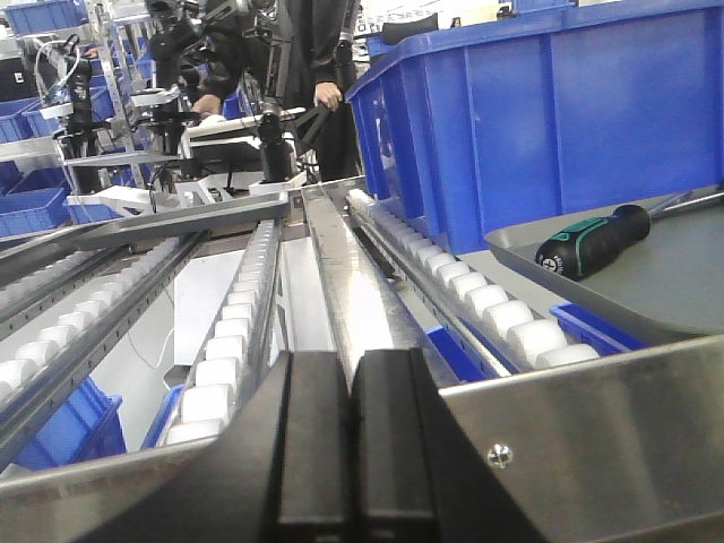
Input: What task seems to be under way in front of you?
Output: It looks like items such as a screwdriver-like tool are being handled or sorted in trays and bins on a roller rack, though the exact task isn't clear.
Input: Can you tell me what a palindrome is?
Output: A palindrome is a word or phrase that reads the same forwards and backwards, like "level".
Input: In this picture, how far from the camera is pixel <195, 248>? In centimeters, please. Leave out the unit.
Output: 88.4
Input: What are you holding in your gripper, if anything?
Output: Nothing that I can see
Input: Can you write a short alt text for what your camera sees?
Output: A metal rack with rows of white rollers holds a blue bin and a grey tray with a black and green handled tool, with a person and robotic equipment behind.
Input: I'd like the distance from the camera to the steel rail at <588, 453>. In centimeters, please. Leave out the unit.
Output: 19.0
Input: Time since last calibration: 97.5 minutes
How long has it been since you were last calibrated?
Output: 97.5 minutes
